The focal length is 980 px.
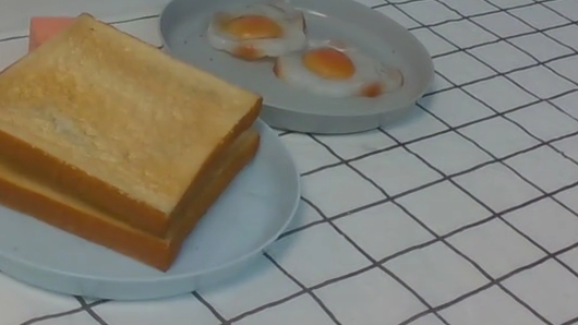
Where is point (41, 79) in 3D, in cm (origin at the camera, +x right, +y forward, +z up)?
(-12.4, 49.3, 4.2)

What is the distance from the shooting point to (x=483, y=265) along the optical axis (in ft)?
1.72

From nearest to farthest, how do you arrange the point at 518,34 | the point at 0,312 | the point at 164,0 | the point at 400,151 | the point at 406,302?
1. the point at 0,312
2. the point at 406,302
3. the point at 400,151
4. the point at 164,0
5. the point at 518,34

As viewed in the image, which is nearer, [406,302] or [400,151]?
[406,302]

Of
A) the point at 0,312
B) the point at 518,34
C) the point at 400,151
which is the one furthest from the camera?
the point at 518,34

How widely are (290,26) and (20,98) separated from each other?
0.27 metres

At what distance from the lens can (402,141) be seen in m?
0.62

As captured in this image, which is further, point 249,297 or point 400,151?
point 400,151

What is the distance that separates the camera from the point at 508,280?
516 millimetres

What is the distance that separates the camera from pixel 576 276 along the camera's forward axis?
531 millimetres

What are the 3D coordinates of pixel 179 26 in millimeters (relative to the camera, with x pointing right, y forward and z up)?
(-75, 671, 93)

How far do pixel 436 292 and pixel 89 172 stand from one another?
0.18 metres

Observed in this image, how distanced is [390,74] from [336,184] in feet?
0.48

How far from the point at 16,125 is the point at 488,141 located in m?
0.31

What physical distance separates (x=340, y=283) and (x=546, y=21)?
1.451 feet

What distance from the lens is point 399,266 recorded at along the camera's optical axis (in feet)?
1.66

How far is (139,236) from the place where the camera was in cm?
46.0

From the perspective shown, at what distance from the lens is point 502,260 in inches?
20.87

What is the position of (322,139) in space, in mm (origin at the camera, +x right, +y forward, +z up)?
(20, 602, 14)

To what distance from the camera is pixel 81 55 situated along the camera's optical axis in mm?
517

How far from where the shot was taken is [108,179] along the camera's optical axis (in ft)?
1.48

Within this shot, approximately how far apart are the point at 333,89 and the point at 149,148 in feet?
0.65

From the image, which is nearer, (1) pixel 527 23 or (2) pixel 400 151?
(2) pixel 400 151
